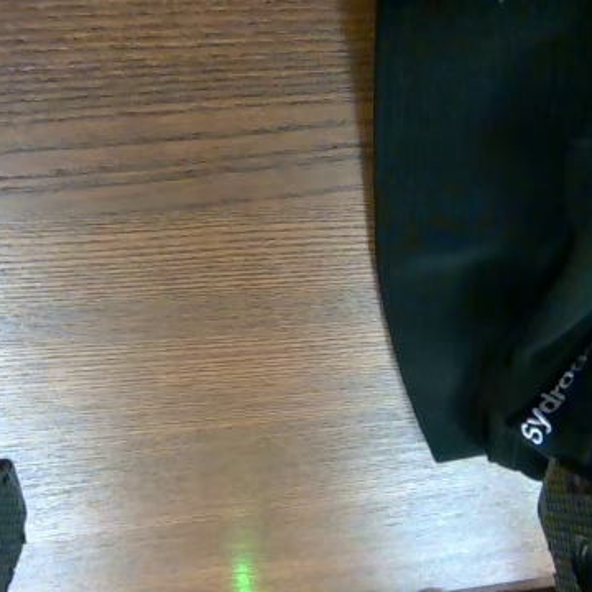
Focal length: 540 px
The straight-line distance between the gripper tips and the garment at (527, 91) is twelve centimetres.
